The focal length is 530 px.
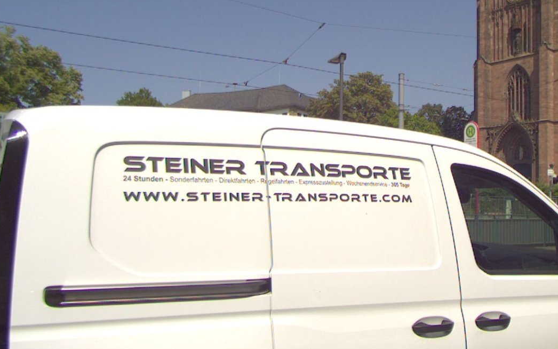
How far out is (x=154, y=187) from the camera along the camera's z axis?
184cm

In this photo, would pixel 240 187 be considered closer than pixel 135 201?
No

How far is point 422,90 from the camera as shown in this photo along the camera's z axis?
7.42ft

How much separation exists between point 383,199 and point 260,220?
0.58 metres

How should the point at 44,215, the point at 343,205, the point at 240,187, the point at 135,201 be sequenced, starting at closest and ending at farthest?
the point at 44,215
the point at 135,201
the point at 240,187
the point at 343,205

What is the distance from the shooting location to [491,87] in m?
72.7

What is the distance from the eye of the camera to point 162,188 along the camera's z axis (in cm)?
190

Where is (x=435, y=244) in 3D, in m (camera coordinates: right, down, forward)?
(0.71, 0.30, 2.32)

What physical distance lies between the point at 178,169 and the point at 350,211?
0.71m

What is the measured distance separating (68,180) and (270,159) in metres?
0.74

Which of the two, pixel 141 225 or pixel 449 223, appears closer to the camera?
pixel 141 225

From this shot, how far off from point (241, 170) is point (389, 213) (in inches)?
27.0

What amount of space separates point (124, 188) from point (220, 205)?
0.35m

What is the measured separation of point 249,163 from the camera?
202cm

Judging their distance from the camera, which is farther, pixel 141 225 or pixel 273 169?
pixel 273 169

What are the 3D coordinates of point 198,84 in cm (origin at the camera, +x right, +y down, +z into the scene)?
(-29, -32, 197)

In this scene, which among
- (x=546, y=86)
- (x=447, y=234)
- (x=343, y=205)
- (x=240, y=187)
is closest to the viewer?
(x=240, y=187)

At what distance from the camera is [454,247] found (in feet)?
7.72

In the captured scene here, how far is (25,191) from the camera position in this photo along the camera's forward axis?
172cm

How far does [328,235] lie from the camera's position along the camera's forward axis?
2.11 m

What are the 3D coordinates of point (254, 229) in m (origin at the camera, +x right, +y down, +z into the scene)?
(-0.09, 0.19, 1.93)

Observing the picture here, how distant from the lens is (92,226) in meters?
1.71

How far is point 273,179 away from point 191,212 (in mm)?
381
